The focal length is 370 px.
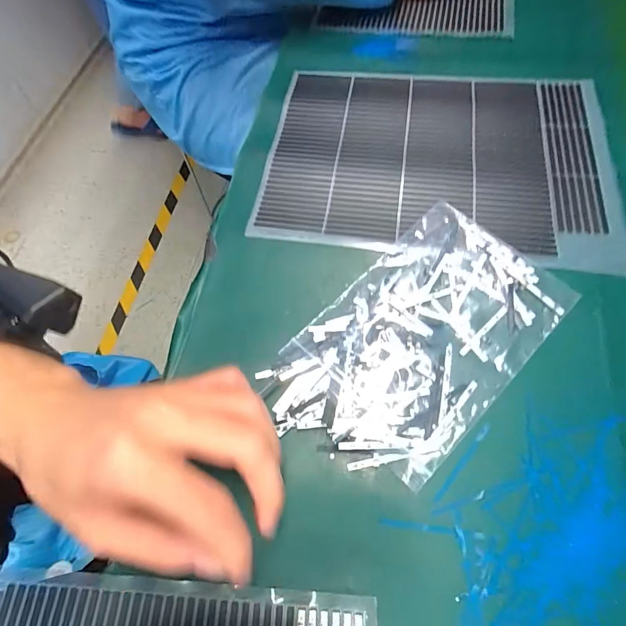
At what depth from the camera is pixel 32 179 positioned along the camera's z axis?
1.283m

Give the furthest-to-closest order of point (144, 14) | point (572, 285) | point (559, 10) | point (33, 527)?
point (144, 14) > point (559, 10) > point (33, 527) > point (572, 285)

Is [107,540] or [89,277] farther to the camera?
[89,277]

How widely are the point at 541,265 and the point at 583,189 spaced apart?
0.312ft

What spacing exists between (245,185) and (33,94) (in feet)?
4.520

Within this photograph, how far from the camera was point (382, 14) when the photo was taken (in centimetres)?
44.6

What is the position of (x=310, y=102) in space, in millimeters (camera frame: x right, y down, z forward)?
(-3, -225, 392)

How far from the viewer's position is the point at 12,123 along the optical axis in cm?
126.8

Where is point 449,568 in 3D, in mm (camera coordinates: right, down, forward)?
(79, 148, 218)

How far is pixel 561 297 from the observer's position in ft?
0.921

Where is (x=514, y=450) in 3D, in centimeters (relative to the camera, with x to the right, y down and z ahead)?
(13.0, 8.9, 24.1)

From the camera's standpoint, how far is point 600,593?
20.6cm

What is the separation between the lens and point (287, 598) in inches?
8.57

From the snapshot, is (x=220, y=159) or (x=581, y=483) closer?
(x=581, y=483)

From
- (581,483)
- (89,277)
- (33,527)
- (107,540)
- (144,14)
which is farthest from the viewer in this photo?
(89,277)

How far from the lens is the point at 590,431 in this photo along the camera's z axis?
0.243 meters

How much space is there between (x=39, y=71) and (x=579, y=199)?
5.075 feet

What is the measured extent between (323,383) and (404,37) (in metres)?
0.421

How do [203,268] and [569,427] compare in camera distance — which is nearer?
[569,427]

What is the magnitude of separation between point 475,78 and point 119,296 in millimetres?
1030

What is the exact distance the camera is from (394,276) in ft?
0.957

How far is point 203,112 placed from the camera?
615 mm

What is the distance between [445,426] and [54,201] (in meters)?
1.468
